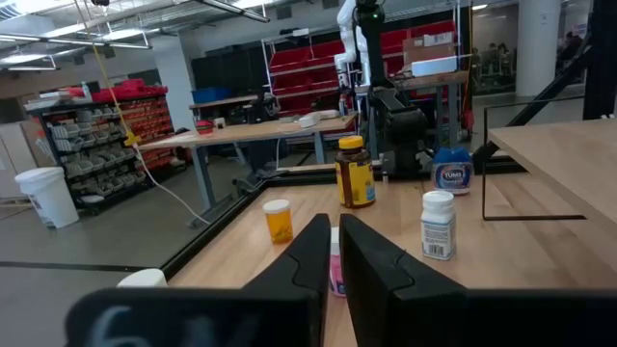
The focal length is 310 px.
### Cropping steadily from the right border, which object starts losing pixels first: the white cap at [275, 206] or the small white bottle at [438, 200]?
The small white bottle.

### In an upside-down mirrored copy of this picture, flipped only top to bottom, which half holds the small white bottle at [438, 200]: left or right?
Right.

